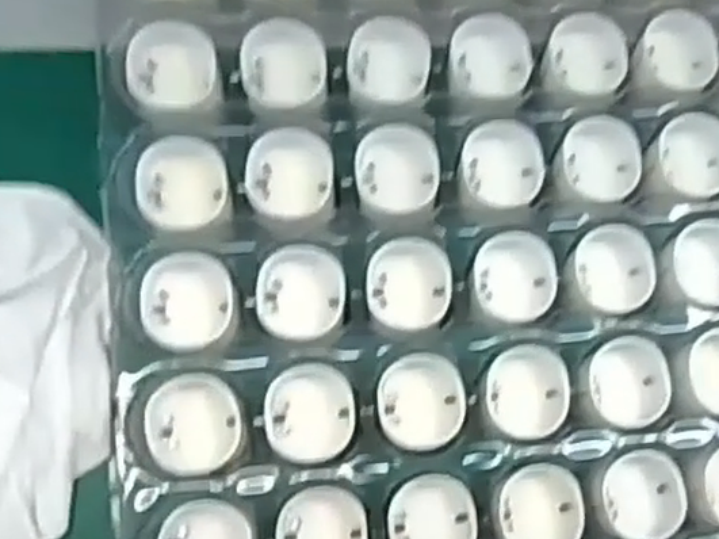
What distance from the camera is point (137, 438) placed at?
30.0 centimetres

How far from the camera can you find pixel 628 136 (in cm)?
32.2

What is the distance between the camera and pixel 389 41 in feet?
1.092

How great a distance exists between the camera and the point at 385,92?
1.104 feet

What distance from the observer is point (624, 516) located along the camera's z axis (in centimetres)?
30.2

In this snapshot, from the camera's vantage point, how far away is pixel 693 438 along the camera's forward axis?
0.968ft

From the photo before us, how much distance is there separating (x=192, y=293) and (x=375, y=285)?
0.200 feet

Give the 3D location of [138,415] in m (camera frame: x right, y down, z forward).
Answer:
(-0.067, 0.047, 0.302)

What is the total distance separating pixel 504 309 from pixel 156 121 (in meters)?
0.135

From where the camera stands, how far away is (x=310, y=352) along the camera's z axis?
0.307 meters

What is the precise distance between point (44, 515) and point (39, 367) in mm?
50

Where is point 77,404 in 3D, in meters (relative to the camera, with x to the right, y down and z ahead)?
(-0.094, 0.048, 0.336)

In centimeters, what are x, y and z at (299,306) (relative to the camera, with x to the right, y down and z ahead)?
(-1.9, 1.4, 32.2)

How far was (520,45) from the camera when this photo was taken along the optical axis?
13.23 inches

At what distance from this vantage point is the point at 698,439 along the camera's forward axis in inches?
11.61

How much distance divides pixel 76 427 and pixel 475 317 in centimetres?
14.2

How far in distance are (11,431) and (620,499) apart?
20.9 centimetres

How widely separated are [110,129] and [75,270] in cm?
5.1
